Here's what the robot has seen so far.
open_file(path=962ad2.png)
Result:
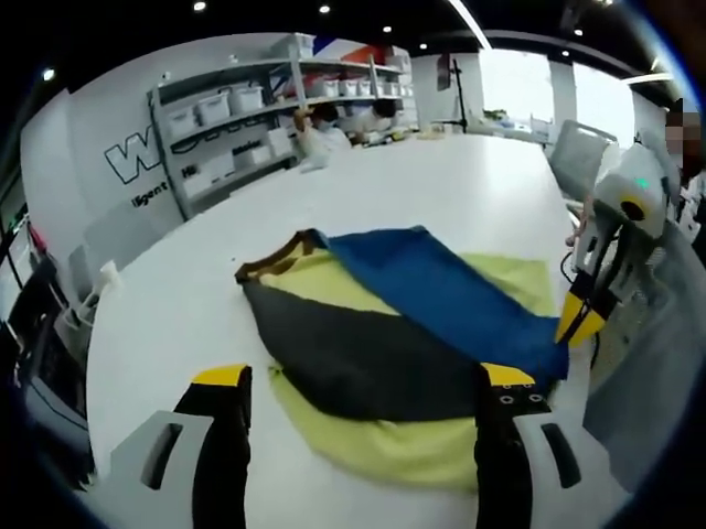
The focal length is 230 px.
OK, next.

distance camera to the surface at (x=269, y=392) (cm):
20
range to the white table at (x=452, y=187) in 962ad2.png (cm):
55
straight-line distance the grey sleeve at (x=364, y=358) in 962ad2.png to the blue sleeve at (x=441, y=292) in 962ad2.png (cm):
13
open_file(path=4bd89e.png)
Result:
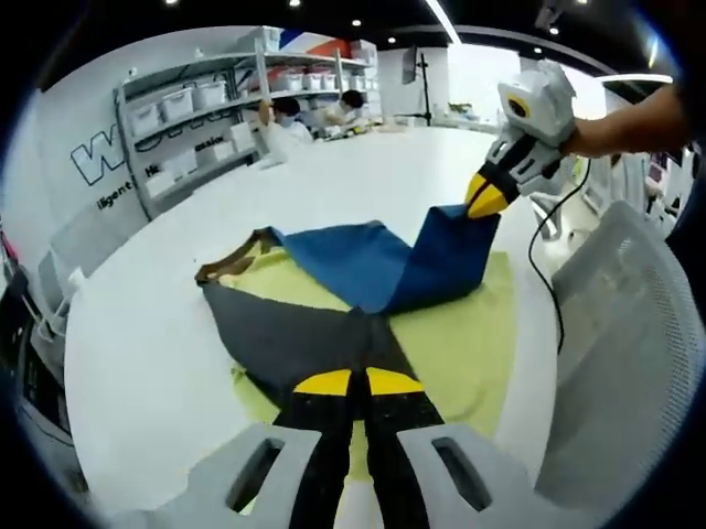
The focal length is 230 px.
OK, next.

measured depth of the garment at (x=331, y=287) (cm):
29
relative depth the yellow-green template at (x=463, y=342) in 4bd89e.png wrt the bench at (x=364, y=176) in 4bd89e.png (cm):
-41
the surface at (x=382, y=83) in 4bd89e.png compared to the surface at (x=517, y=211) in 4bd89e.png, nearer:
surface at (x=517, y=211) in 4bd89e.png
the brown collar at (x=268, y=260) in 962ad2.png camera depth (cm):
37
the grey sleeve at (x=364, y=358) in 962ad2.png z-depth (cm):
21
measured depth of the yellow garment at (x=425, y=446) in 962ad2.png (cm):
14
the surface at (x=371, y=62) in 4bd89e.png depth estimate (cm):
341
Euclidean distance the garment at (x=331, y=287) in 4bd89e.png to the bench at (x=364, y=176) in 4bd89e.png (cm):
44
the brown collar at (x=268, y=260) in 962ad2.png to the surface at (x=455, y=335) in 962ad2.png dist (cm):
30
